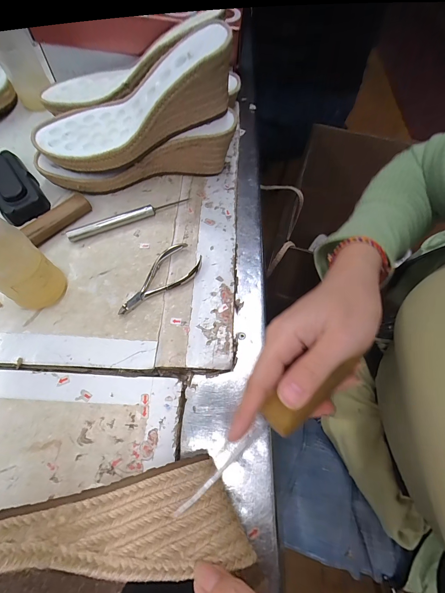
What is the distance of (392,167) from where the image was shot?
0.946 ft

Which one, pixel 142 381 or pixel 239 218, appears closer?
pixel 142 381

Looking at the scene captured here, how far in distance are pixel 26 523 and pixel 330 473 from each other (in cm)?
30.7

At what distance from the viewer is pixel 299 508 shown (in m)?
0.31

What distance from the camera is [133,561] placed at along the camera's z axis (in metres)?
0.16

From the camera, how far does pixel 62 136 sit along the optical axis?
310mm

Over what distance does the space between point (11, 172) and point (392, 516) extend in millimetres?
564

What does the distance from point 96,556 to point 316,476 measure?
25.4 cm

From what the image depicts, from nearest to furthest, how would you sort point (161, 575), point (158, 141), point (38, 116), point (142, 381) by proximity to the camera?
point (161, 575), point (142, 381), point (158, 141), point (38, 116)

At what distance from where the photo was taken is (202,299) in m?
0.29

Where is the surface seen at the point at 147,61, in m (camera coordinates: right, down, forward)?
(-0.084, -0.266, 0.307)

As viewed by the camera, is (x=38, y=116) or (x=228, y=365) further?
(x=38, y=116)

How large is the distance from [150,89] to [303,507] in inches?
19.16

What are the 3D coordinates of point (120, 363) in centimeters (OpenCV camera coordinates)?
(-9.6, 6.3, 25.6)

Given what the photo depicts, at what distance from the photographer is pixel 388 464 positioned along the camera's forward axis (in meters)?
0.29

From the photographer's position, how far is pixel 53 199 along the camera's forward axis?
34.1 cm

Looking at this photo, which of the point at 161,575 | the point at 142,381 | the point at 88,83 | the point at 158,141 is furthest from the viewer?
the point at 88,83

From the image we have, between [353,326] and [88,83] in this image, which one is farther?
[88,83]

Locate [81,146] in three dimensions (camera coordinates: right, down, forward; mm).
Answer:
(-156, -166, 302)

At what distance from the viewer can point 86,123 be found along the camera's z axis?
1.032 ft

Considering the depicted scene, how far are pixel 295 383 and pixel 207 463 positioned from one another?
0.313 feet

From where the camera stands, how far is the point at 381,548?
300mm

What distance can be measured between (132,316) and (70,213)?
148 millimetres
